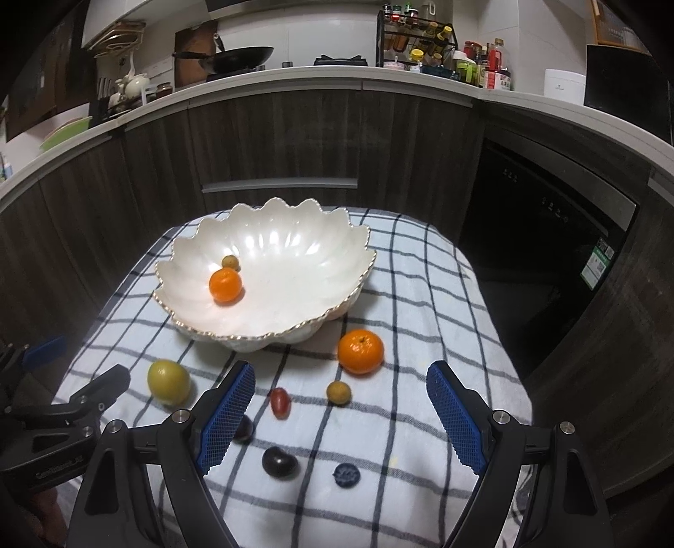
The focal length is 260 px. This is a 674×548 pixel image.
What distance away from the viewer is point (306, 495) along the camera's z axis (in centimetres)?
16.1

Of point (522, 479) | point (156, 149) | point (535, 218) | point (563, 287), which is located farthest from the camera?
point (156, 149)

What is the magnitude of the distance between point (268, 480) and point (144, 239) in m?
1.223

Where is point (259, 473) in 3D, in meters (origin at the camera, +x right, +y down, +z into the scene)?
(-0.069, 0.154, 0.173)

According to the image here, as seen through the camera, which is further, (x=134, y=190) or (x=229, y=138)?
(x=134, y=190)

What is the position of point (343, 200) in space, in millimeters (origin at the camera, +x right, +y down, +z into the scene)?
(11, -314, 867)

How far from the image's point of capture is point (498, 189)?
597 mm

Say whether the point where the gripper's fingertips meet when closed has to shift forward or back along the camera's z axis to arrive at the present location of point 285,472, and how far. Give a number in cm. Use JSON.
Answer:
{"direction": "forward", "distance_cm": 3.5}

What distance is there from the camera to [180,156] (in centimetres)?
73.1

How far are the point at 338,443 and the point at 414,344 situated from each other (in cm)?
13.6

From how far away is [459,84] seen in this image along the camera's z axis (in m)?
0.533

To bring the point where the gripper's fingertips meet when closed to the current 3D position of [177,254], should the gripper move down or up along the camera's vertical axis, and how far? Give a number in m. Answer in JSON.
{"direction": "up", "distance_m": 0.088}

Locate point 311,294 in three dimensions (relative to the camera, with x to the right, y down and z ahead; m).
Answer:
(-0.038, 0.004, 0.332)

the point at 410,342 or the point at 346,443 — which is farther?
the point at 410,342

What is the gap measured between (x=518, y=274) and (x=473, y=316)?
0.371 meters

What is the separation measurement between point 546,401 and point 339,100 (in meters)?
0.942

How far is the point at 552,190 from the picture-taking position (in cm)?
37.5

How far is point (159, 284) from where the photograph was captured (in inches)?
13.55

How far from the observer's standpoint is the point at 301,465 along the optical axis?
0.182 metres

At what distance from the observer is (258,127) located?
0.689 meters

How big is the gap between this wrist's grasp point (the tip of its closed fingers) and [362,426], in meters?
0.119

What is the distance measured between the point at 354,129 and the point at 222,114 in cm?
44.0

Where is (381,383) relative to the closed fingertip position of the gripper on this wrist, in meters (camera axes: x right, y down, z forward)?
(0.038, 0.055, 0.114)

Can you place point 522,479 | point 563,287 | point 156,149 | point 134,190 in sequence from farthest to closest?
1. point 134,190
2. point 156,149
3. point 563,287
4. point 522,479

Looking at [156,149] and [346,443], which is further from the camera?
[156,149]

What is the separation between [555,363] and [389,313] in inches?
15.46

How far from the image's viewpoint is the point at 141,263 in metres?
0.372
